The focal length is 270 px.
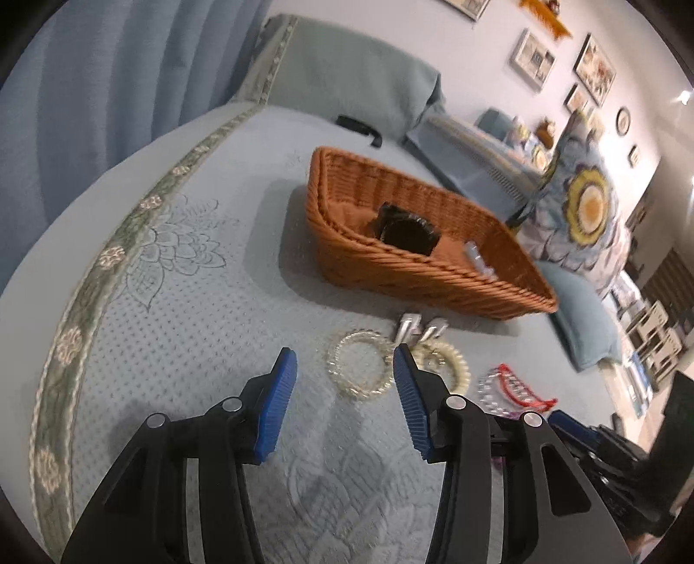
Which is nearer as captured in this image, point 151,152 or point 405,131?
point 151,152

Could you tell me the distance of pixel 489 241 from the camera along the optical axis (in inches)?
13.82

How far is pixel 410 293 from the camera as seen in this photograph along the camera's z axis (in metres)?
0.227

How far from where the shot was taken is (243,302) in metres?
0.175

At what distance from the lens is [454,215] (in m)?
0.346

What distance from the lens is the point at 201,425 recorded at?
0.061 m

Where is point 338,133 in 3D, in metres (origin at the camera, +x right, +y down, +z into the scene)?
(-0.025, -0.455, 0.700)

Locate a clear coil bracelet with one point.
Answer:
[359, 369]

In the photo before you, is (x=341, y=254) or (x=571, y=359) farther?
(x=571, y=359)

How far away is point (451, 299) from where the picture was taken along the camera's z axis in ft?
0.765

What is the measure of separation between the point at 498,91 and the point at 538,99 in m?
0.333

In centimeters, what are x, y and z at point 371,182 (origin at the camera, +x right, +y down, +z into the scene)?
(3.0, -12.8, 30.8)

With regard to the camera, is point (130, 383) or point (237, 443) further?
point (130, 383)

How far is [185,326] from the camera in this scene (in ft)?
0.476

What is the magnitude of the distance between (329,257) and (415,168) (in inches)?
26.45

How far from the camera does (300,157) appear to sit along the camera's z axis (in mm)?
414

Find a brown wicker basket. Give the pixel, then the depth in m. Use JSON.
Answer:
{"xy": [416, 243], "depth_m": 0.233}

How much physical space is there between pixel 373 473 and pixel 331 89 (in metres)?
1.171
